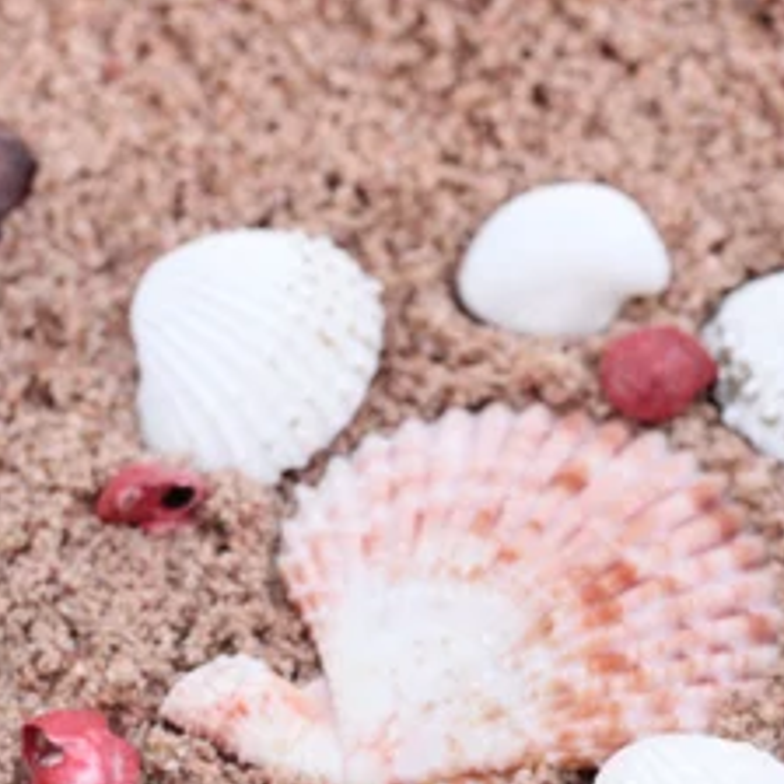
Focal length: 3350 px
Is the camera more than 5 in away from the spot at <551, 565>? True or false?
true
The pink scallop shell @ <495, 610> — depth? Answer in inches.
9.0
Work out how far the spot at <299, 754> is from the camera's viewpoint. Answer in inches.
8.7
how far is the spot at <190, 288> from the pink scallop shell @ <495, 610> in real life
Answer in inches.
1.3
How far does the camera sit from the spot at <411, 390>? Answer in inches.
9.5
